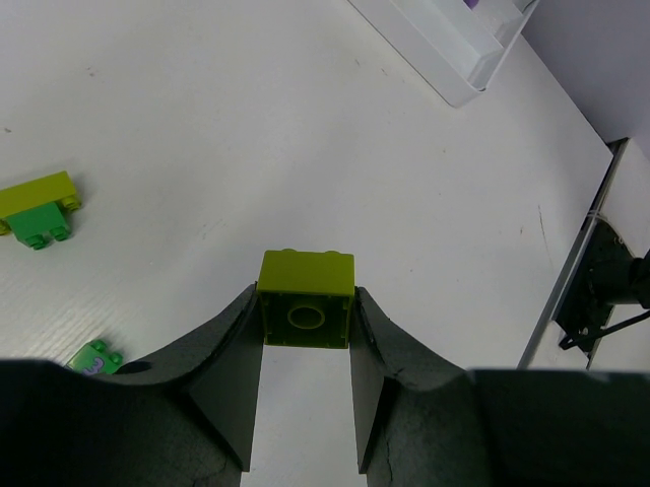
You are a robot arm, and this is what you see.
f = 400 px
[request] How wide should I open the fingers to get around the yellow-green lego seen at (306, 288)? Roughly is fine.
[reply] Approximately 31 mm.
